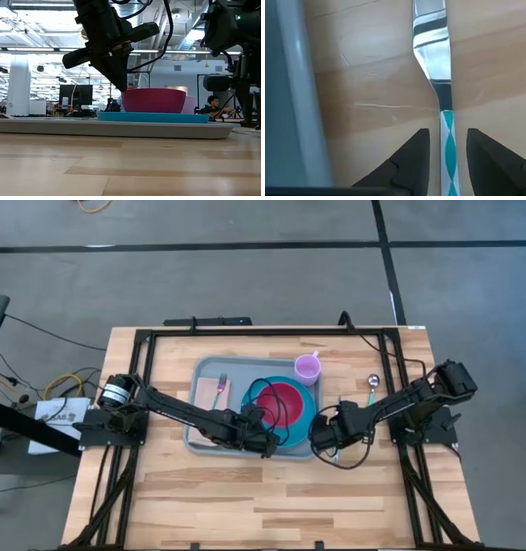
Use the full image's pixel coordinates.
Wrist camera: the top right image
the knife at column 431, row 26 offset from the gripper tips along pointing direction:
36 millimetres
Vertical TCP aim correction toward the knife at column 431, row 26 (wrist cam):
up
